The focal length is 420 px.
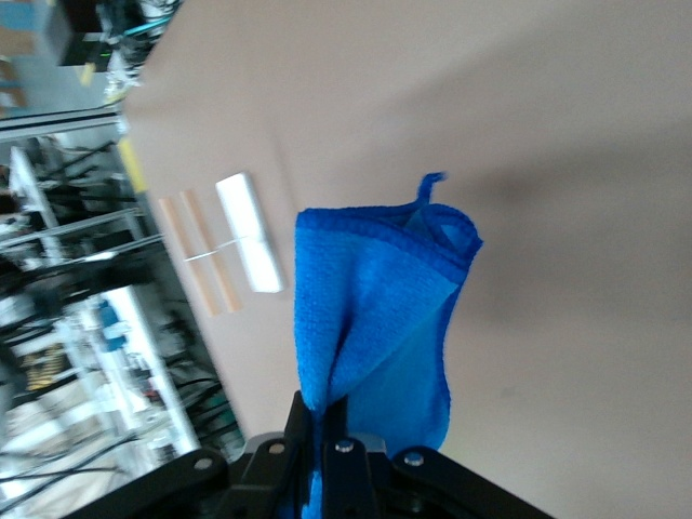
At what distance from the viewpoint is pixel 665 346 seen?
36.1 centimetres

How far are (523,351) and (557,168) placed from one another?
210 millimetres

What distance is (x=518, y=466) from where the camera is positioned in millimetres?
534

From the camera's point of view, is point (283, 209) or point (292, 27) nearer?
point (292, 27)

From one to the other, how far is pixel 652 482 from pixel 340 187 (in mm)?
491

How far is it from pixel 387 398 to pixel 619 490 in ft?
1.401

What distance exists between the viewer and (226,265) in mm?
984

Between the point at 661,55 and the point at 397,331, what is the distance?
30.6 cm

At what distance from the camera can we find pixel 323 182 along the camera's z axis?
626 millimetres

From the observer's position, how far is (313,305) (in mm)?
159

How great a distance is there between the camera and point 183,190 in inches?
40.46

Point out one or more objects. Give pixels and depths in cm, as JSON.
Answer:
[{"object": "towel", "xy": [377, 314], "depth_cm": 15.7}]

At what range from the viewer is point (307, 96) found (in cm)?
58.6

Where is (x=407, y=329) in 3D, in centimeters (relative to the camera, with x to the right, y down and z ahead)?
(2.2, 2.6, 15.7)

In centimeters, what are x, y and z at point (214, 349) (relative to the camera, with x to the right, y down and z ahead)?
(-40.9, 27.0, 127.3)

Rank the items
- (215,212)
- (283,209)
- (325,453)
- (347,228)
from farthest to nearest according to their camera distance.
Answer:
1. (215,212)
2. (283,209)
3. (347,228)
4. (325,453)

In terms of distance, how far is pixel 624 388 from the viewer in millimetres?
402

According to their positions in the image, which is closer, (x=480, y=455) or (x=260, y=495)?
(x=260, y=495)
